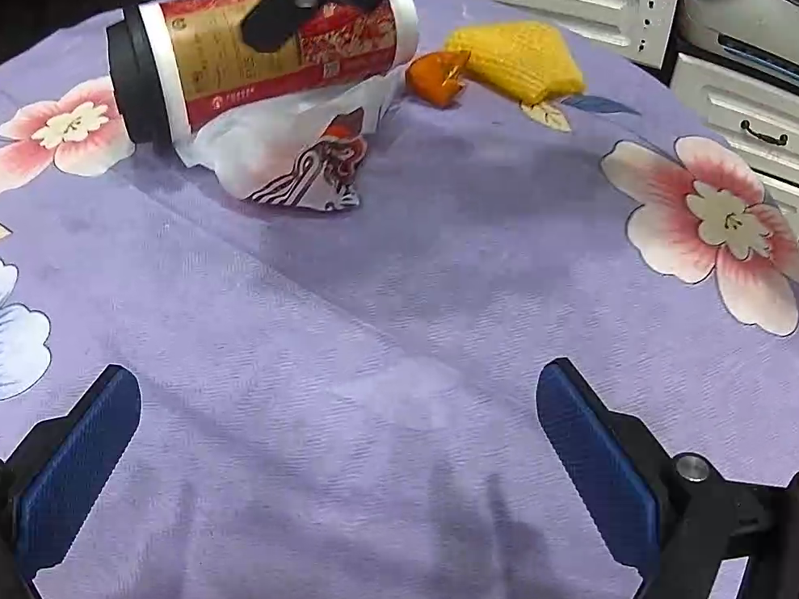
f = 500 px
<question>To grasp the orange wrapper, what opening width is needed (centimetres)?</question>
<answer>3.8</answer>
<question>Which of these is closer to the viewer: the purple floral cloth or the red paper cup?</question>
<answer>purple floral cloth</answer>
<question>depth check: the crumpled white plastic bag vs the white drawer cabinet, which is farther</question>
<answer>white drawer cabinet</answer>
